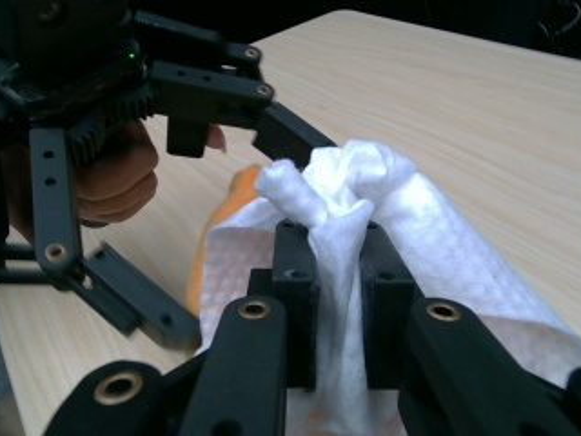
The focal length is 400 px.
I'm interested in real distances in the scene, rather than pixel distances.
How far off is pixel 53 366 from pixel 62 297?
2.14 inches

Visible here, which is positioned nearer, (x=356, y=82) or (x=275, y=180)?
(x=275, y=180)

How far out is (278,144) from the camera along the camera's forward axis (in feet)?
0.565

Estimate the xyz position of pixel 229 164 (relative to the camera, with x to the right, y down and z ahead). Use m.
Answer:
(-0.057, -0.050, 0.369)

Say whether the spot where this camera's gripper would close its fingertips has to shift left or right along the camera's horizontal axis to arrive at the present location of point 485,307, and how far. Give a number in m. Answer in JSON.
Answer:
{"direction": "right", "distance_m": 0.039}

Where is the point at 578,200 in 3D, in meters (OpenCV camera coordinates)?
(0.210, -0.013, 0.288)

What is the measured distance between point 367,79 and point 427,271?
40.9cm

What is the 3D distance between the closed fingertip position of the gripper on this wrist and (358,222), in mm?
27

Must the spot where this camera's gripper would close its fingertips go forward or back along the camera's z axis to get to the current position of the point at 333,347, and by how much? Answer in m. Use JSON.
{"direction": "back", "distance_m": 0.029}

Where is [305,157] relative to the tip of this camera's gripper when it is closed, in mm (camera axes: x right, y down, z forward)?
(-1, -32, 55)

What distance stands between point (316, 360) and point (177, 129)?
0.443 ft

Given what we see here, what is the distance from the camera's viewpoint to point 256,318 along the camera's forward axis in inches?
2.59

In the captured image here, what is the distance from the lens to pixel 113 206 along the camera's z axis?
0.190m

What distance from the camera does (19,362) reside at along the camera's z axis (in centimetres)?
23.9

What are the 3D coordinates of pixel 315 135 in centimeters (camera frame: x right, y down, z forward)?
(1.0, -3.4, 16.5)

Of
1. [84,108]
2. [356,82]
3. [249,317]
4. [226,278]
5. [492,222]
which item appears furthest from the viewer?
[356,82]

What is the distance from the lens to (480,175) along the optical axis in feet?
1.048

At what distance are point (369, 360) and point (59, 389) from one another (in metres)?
0.220

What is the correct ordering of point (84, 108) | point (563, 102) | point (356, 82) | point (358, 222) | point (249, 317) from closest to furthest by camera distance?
point (249, 317) < point (358, 222) < point (84, 108) < point (563, 102) < point (356, 82)

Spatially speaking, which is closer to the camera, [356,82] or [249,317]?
[249,317]

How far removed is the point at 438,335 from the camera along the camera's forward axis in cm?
6.1

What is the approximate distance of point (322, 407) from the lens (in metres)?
0.083

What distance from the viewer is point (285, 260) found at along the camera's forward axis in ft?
0.263

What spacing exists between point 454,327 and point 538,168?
0.315 m

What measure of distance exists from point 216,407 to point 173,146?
16.3cm

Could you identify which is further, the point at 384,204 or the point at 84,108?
the point at 84,108

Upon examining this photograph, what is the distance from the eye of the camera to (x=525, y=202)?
0.960ft
